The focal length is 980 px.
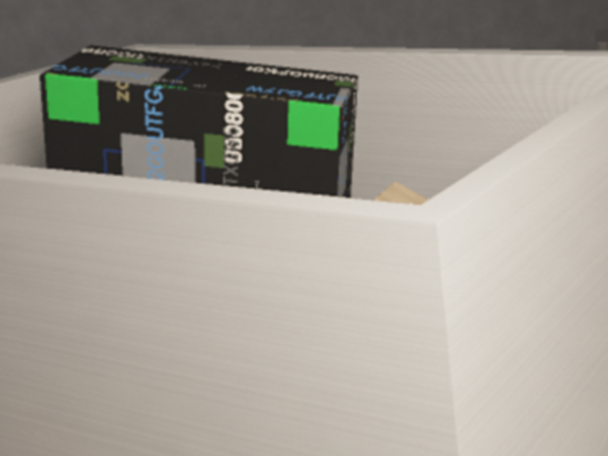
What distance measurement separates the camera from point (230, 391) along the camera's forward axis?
0.371 m

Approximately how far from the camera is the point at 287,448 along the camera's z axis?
363mm

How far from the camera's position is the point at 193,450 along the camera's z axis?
0.396 m

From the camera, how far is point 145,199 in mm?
360

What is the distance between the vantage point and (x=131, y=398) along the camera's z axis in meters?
0.407

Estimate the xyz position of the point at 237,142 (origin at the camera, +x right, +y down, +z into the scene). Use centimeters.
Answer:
(-3.0, -3.9, 47.1)

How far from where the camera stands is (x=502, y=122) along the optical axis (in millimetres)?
542

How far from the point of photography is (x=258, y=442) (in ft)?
1.220

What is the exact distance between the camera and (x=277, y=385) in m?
0.354

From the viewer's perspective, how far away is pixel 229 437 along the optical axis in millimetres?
381

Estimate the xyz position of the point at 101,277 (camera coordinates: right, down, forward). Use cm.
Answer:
(-7.5, 1.9, 39.0)
